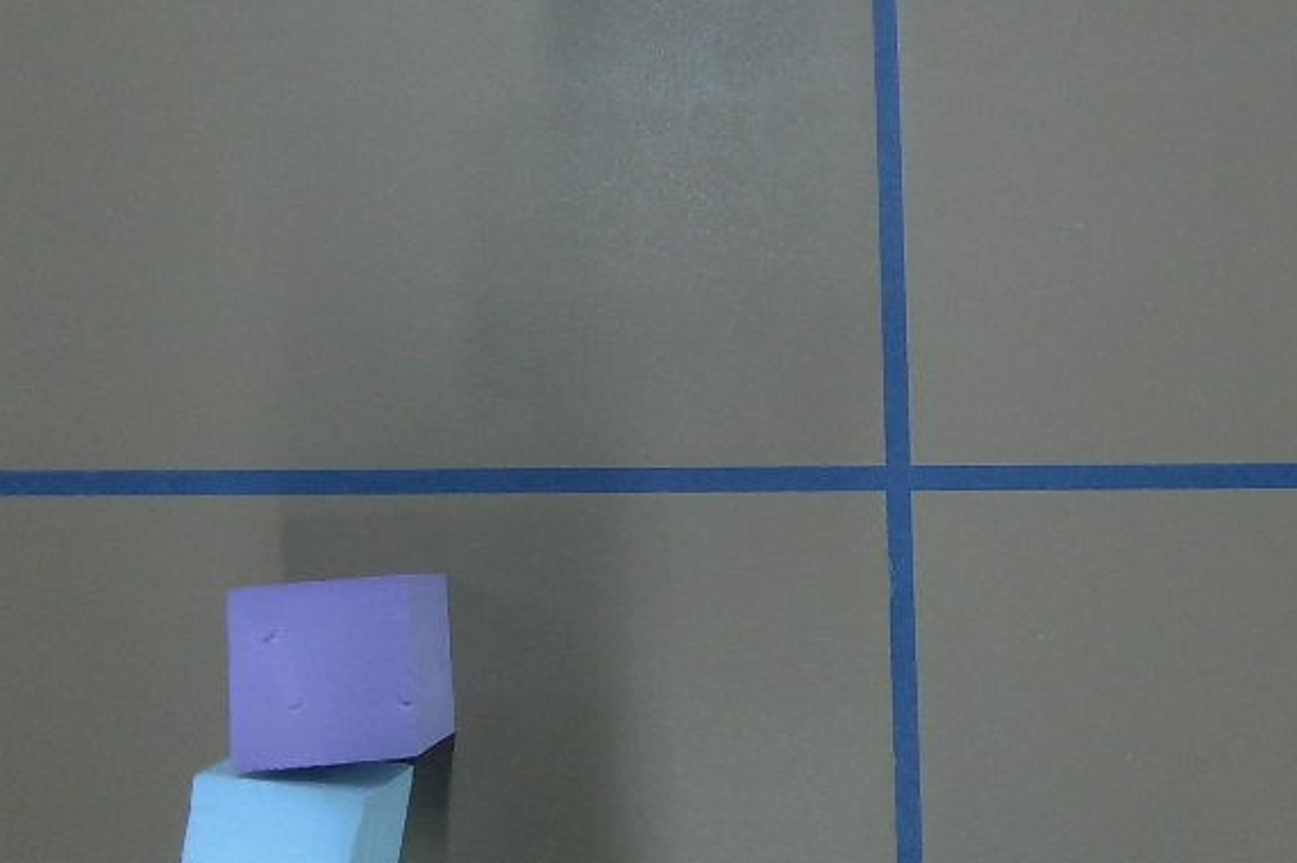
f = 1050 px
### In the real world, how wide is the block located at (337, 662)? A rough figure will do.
8cm.

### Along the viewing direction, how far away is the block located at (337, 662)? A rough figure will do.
35cm.

